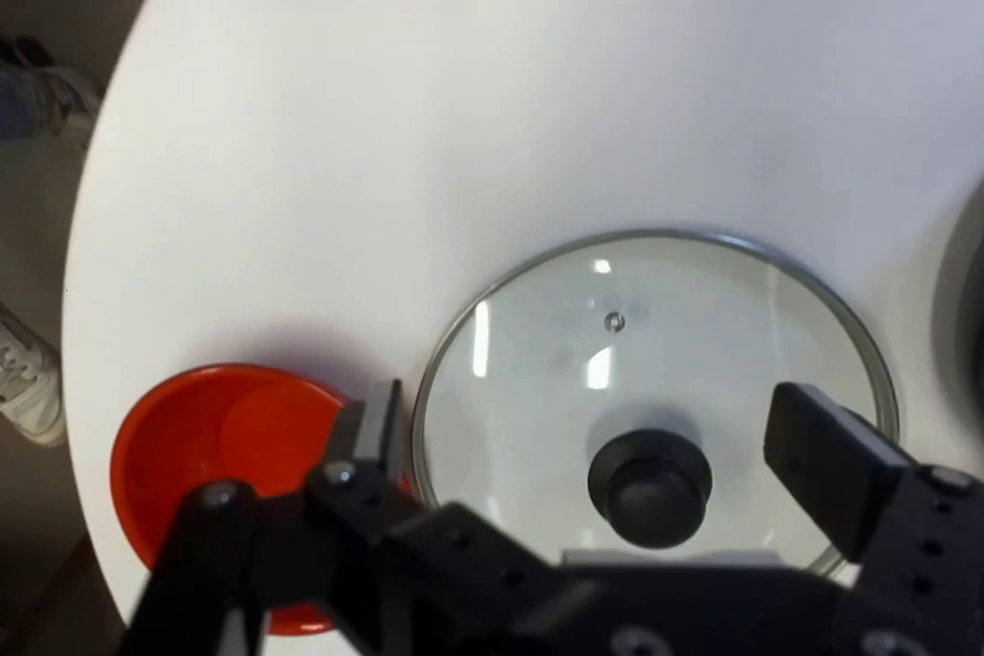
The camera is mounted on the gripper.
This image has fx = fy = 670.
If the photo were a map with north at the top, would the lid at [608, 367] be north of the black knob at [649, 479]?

yes

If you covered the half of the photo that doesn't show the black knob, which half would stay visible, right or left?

right

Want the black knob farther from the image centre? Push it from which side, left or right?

left

